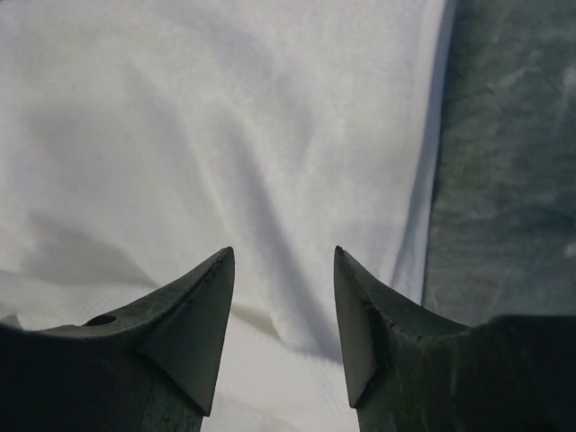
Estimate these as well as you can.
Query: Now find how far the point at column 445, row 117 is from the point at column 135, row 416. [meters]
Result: 0.198 meters
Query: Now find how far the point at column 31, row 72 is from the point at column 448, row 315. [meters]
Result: 0.380 meters
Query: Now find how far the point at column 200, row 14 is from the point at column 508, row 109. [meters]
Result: 0.199 meters
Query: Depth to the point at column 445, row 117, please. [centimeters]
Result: 19.8 centimeters
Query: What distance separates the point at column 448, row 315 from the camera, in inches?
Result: 8.8 inches
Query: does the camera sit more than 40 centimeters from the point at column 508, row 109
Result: no
